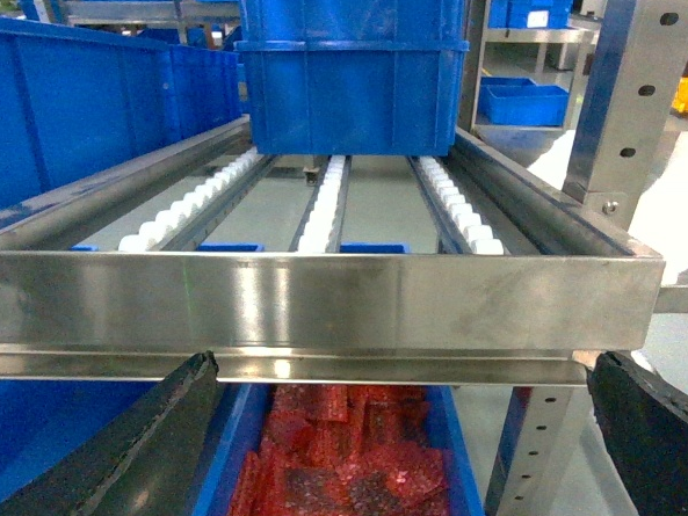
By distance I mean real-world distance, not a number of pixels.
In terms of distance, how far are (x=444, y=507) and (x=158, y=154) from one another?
66.3 centimetres

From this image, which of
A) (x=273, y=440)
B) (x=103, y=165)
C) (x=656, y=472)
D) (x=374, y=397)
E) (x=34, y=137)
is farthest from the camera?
(x=374, y=397)

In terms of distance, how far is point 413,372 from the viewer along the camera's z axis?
332mm

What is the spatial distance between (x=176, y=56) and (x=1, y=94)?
15.20 inches

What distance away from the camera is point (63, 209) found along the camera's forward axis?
408 millimetres

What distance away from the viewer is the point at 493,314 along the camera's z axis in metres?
0.30

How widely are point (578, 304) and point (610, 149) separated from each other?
6.53 inches

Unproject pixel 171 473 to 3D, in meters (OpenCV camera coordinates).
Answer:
(-0.030, 0.038, 0.082)

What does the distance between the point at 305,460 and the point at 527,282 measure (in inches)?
24.22

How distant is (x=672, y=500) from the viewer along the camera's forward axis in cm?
7.5

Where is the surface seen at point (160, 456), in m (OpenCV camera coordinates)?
(-0.030, 0.033, 0.078)

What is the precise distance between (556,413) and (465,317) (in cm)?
31.6

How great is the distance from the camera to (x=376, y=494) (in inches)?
27.85

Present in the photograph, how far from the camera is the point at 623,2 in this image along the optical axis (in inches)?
13.03

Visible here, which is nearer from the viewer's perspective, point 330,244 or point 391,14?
point 330,244

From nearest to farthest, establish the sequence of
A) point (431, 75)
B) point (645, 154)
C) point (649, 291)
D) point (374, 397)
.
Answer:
point (649, 291) → point (645, 154) → point (431, 75) → point (374, 397)

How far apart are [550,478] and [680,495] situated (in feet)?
2.04

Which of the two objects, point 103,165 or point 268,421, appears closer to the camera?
point 103,165

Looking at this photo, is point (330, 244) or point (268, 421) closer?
point (330, 244)

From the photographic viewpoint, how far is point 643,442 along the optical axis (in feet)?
0.26

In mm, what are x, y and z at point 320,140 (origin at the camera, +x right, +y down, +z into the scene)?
(-36, -184, 736)

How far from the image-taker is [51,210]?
1.297 feet

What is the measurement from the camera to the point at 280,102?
2.355 ft
